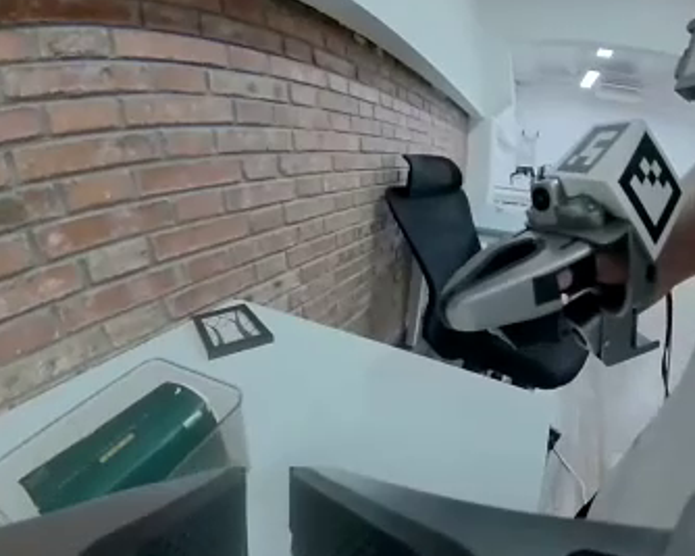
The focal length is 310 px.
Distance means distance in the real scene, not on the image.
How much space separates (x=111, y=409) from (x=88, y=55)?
1.648ft

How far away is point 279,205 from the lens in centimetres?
75.2

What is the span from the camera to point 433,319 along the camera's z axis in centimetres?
119.1

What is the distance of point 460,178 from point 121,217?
4.471ft

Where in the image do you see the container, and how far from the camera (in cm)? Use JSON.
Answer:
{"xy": [5, 477], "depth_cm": 12.3}

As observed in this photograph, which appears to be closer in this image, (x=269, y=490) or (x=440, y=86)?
(x=269, y=490)

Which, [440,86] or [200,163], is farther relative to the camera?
[440,86]

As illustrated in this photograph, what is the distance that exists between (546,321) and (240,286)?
590mm

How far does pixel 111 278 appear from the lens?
0.408 meters

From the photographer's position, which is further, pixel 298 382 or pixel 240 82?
pixel 240 82

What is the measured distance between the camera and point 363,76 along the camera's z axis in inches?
40.31

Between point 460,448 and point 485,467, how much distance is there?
3.3 cm

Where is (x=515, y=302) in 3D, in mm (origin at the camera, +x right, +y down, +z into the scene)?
(107, 14, 198)

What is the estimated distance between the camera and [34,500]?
0.372 ft

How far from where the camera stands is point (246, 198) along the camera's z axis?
2.140 ft

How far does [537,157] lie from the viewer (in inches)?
189.01

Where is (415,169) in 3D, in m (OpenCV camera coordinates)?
(0.269, -0.419, 1.235)

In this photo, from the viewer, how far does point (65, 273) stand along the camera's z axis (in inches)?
13.43
